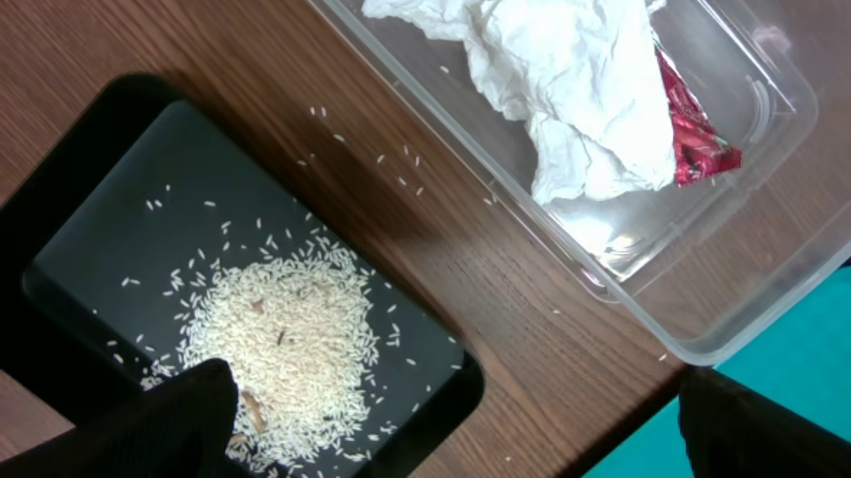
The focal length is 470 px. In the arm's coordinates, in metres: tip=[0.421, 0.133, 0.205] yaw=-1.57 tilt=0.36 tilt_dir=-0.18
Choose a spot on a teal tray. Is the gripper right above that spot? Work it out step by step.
Teal tray: at (830, 362)
Where the gripper would land: (437, 239)
Gap right in the picture ≈ 0.276 m
Gap up in the picture ≈ -0.087 m
Picture right, in the arm's axes = (cos(yaw), sin(yaw)) = (cos(-1.57), sin(-1.57)) = (0.001, -1.000)
Picture up, in the arm's axes = (-sin(yaw), cos(yaw)) = (1.000, 0.001)
Move = gap right × picture right + gap up × picture up = 0.276 × (0.001, -1.000) + (-0.087) × (1.000, 0.001) = (-0.087, -0.276) m
Target = tip + move = (0.421, 0.133) + (-0.087, -0.276) = (0.334, -0.143) m
Length of the move = √((-0.087)² + (-0.276)²) = 0.289 m
Lined up (within 0.02 m)? 0.289 ≥ 0.02, so no
